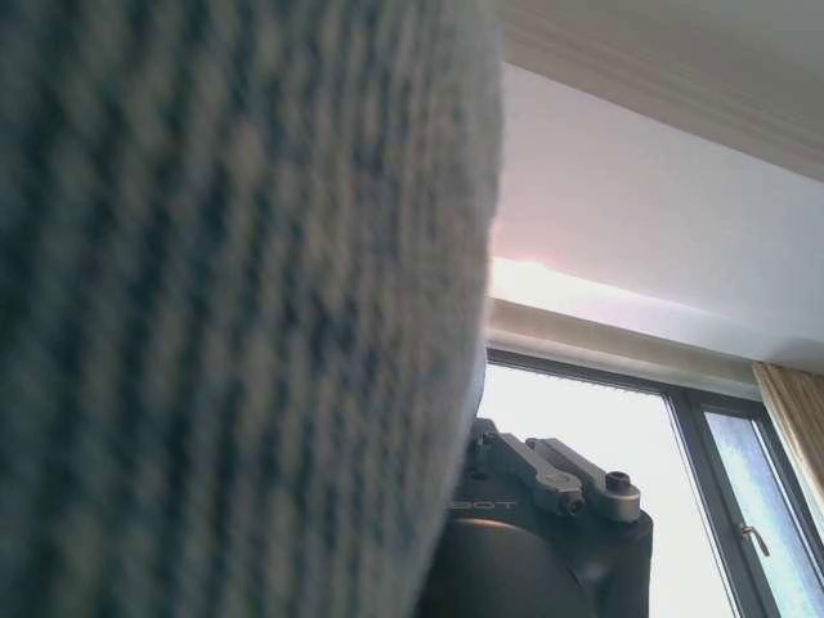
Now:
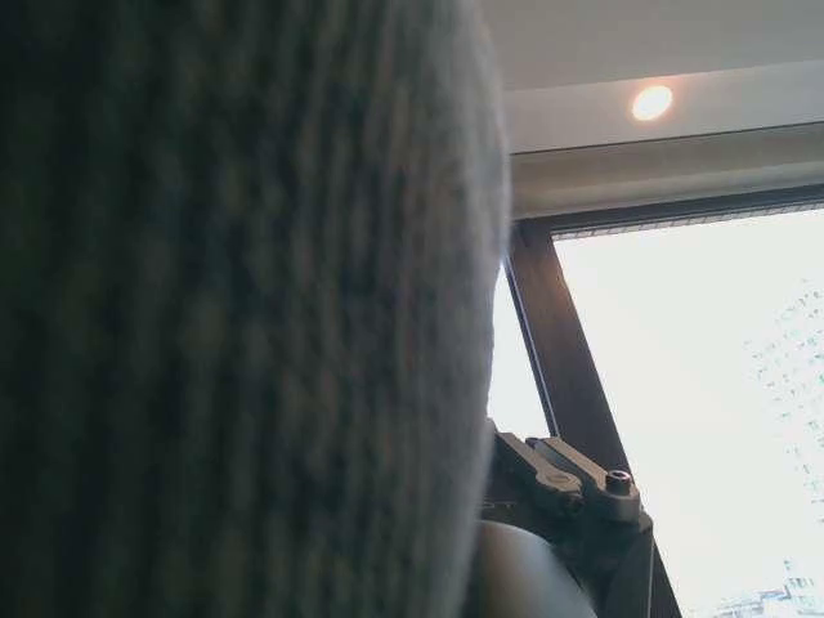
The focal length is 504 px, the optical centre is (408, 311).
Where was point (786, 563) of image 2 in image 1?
out of view
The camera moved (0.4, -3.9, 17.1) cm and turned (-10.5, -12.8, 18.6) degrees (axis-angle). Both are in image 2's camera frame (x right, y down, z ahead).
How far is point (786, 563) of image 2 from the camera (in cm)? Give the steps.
In image 1: out of view, so can't triangulate
Depth by eye: about 106.0 cm
